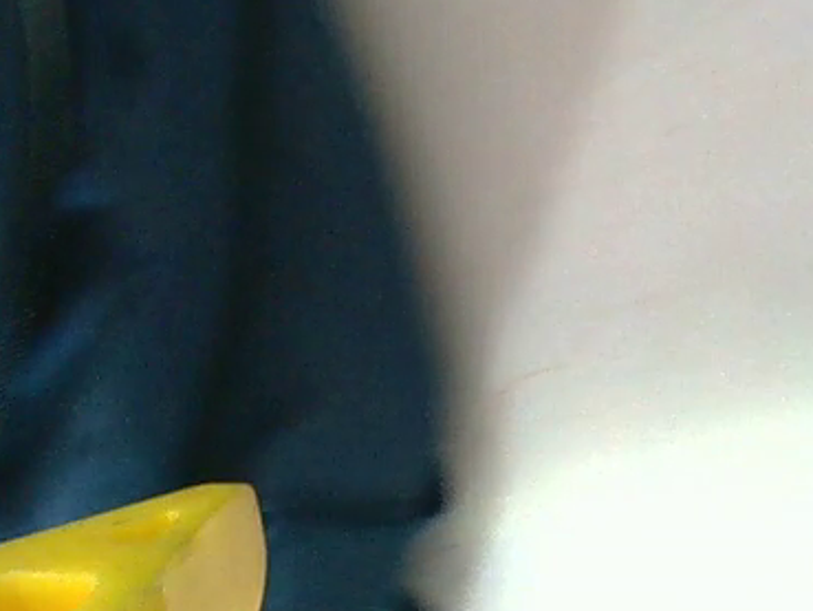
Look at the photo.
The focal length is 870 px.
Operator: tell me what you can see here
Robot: a close-up of dark navy fabric lying on a pale surface that's very bright in the lower right, with a yellow gripper finger poking in at the bottom left.
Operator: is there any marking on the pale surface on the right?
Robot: a thin, faint brownish line
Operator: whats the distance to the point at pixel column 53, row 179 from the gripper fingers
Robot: about 0.15 meters
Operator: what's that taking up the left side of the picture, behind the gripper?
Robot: it's something made of dark blue fabric, but it's too close up to tell exactly what.
